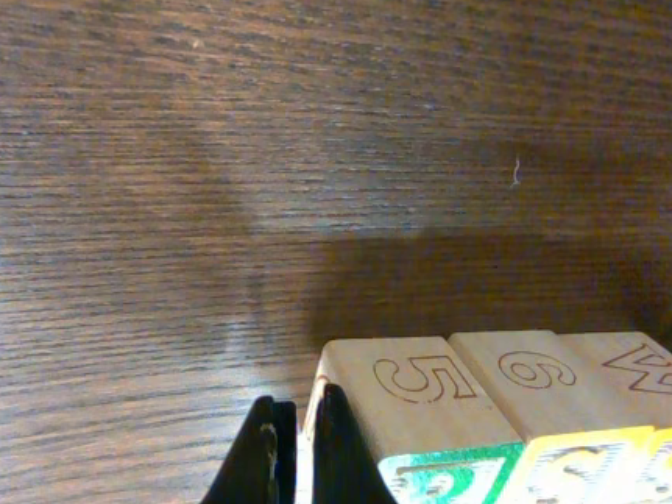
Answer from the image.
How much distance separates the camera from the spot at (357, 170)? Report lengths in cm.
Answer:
9.3 centimetres.
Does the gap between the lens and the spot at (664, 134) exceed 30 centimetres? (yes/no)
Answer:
No.
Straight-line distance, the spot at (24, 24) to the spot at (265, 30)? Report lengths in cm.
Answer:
3.4 centimetres.
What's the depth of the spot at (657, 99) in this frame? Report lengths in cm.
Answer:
10.6 centimetres.
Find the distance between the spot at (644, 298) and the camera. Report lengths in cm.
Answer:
13.7 centimetres.
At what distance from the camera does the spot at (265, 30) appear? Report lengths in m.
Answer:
0.076 metres.
